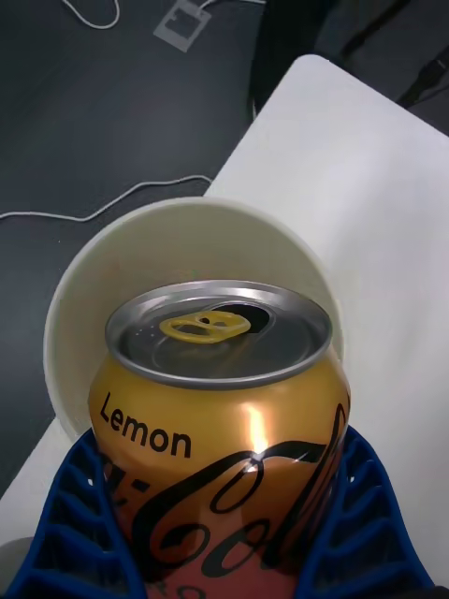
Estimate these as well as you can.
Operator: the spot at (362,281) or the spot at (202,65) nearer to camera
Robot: The spot at (362,281).
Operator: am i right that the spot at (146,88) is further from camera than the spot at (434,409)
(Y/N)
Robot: Y
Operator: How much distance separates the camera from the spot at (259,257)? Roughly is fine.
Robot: It's about 310 millimeters away.
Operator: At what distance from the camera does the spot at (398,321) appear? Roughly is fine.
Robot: It's 544 millimeters away.
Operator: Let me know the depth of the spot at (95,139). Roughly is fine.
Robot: I'd say 1341 millimeters.
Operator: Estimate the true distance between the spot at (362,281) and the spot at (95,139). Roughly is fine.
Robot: That's roughly 1182 millimeters.
